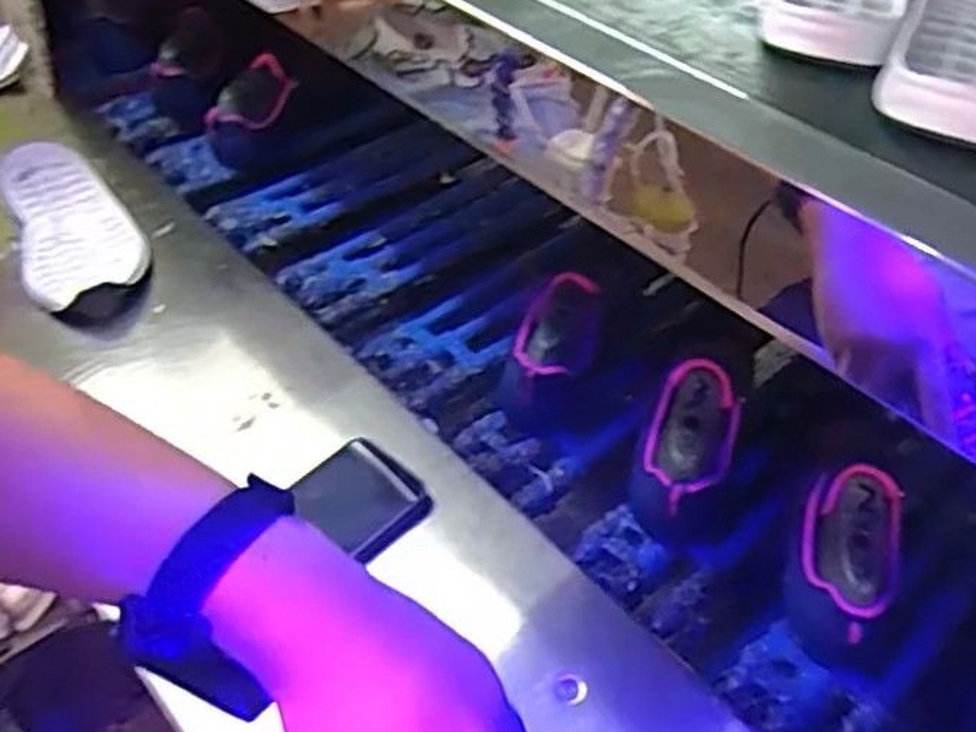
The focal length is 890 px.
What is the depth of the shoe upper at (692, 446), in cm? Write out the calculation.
Edge pixels: (711, 357), (670, 517)
True size ≈ 12.0 cm
Size in pixels = sqrt((711 - 670)^2 + (517 - 357)^2) = 165 px
Depth = focal length * true size / size in pixels = 890 * 12.0 / 165 = 64.7 cm
